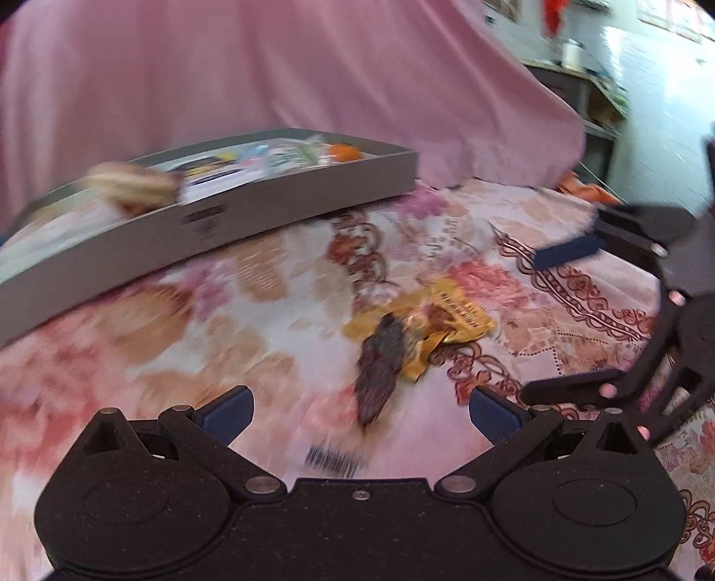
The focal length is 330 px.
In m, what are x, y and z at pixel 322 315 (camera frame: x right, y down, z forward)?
(-0.026, 0.005, 0.230)

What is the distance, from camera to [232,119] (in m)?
0.357

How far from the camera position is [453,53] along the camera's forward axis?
1.443 feet

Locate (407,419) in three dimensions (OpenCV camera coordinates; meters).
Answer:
(0.026, 0.064, 0.183)

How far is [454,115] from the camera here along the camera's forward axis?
0.504 metres

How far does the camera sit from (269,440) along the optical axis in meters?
0.163

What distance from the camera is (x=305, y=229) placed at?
0.722 ft

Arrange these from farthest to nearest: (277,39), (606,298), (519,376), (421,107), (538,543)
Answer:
(421,107) → (277,39) → (606,298) → (519,376) → (538,543)

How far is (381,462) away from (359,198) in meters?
0.177

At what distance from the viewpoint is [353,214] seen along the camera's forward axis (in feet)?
0.804

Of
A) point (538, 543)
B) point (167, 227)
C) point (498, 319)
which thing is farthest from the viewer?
point (498, 319)

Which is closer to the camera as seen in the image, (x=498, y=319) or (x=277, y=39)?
(x=498, y=319)

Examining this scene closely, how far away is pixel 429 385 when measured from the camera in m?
0.202

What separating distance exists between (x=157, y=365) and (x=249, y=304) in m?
0.069

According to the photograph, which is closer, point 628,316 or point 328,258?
point 328,258

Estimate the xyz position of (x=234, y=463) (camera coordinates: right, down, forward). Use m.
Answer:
(-0.028, 0.035, 0.066)

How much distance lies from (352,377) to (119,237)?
156 millimetres

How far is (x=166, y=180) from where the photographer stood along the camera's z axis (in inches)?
6.59

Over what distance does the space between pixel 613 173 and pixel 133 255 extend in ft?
6.951

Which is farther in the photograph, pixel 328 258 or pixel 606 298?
pixel 606 298

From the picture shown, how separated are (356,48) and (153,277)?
474 mm

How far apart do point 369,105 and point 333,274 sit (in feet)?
1.288

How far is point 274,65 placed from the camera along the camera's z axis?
1.233ft
